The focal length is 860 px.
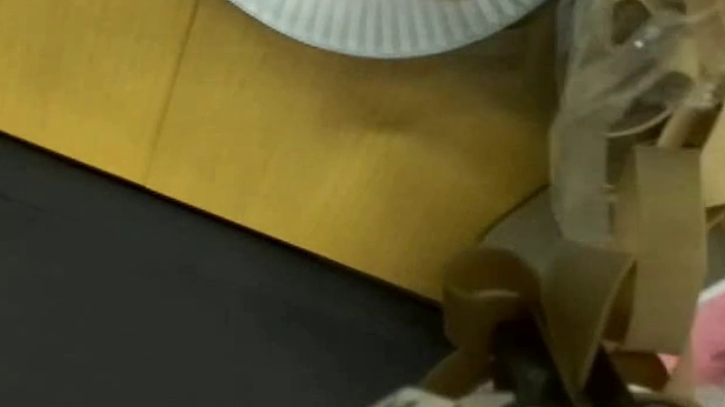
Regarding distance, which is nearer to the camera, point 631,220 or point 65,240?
point 631,220

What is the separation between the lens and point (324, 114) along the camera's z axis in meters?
0.501

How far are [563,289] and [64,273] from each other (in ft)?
1.500

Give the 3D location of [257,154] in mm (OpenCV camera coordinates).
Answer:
(-63, -28, 526)

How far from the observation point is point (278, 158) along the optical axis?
0.526 meters

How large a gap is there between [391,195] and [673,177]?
14.77 inches

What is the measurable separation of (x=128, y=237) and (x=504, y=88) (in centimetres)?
26.4

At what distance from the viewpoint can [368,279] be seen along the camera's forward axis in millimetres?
589

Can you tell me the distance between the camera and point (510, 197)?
516 mm

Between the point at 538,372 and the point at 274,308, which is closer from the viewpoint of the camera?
the point at 538,372

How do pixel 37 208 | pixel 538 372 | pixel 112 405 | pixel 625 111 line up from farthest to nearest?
pixel 37 208, pixel 112 405, pixel 625 111, pixel 538 372

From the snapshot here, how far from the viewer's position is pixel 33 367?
1.682ft

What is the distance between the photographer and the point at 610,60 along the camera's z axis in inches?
10.88

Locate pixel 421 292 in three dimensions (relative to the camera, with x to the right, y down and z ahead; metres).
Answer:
(0.040, 0.060, 0.575)

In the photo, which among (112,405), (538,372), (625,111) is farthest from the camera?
(112,405)

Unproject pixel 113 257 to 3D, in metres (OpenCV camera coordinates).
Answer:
(-0.161, 0.036, 0.568)

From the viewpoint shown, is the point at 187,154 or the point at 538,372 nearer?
the point at 538,372

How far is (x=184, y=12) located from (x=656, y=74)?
0.937 ft

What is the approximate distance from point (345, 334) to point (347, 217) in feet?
0.296

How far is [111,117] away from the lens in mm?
527

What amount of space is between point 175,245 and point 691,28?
15.27 inches

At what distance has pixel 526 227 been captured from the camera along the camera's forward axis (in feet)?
1.633

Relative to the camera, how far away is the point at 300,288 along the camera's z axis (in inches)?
22.92
